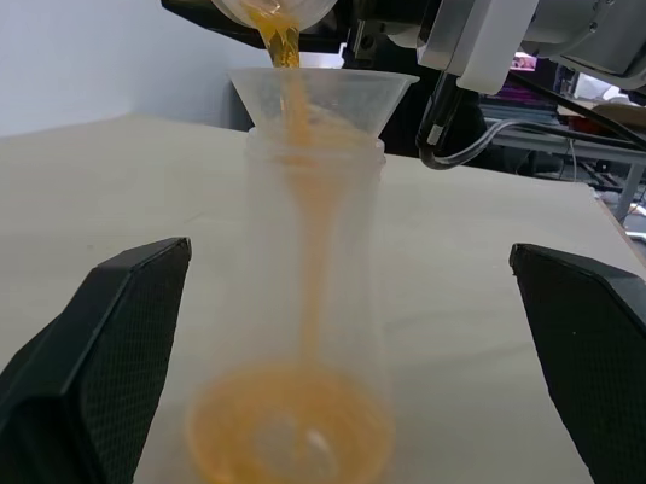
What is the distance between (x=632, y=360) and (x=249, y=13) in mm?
152

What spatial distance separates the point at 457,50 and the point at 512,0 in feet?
0.080

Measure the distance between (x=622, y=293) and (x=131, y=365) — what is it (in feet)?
0.239

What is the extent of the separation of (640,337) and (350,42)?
0.163 metres

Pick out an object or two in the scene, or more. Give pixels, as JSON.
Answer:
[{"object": "clear bottle", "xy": [313, 299]}, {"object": "whitish funnel", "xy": [321, 99]}]

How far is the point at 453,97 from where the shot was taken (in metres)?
0.178

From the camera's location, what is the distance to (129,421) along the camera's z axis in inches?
2.76

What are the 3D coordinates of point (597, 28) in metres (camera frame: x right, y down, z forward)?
(0.128, -0.100, 0.218)

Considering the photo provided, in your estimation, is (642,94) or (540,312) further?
(642,94)

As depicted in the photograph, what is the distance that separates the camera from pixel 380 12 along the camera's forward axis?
0.583ft

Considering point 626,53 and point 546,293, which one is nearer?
point 546,293

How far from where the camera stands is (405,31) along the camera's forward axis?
7.28 inches

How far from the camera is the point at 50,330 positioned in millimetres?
62

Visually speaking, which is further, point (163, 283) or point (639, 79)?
point (639, 79)

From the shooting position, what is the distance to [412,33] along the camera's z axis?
185mm

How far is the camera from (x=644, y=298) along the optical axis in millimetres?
70

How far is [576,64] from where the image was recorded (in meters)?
0.239

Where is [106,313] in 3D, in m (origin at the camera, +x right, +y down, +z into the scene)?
(-0.029, 0.010, 0.065)
